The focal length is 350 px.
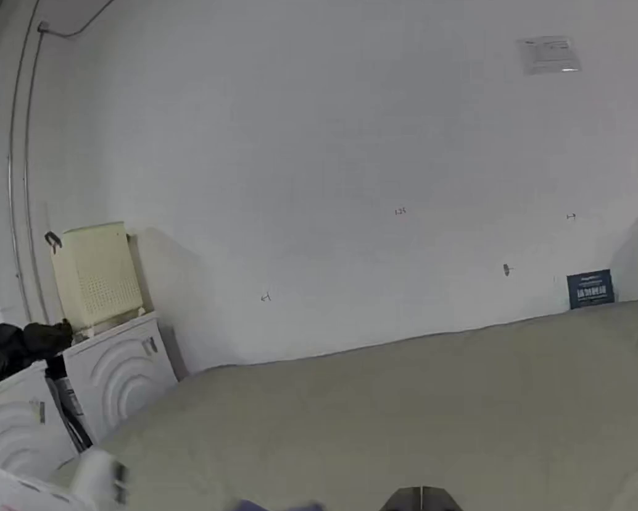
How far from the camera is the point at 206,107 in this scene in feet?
5.137

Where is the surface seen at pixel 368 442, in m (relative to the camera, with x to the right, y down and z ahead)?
(0.079, 0.341, 0.581)

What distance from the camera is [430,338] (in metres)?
1.141

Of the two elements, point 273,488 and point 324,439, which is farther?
point 324,439

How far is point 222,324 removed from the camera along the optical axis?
162.3cm

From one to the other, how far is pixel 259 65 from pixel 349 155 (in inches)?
24.49

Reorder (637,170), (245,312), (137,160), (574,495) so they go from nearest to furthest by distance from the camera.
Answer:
(574,495)
(637,170)
(245,312)
(137,160)

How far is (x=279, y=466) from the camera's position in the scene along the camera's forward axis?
58.0 centimetres

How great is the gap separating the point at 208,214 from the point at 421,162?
950mm

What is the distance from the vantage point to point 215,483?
1.909ft

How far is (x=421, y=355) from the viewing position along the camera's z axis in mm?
983

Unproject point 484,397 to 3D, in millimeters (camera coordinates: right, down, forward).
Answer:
(325, 280, 601)

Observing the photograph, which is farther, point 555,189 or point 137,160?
point 137,160

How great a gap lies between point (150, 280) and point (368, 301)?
119.5 cm

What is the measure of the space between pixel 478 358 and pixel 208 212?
129.1 centimetres

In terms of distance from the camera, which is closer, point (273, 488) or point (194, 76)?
point (273, 488)

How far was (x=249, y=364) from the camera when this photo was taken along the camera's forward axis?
1.476 metres

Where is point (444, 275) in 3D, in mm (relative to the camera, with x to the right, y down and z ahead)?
(449, 66, 1209)

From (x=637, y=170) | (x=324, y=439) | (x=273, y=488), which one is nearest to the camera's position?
(x=273, y=488)

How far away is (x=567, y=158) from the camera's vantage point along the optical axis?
3.312 ft

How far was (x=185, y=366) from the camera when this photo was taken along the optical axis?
176.3 centimetres

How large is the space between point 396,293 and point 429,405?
660mm

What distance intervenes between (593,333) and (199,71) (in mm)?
1935
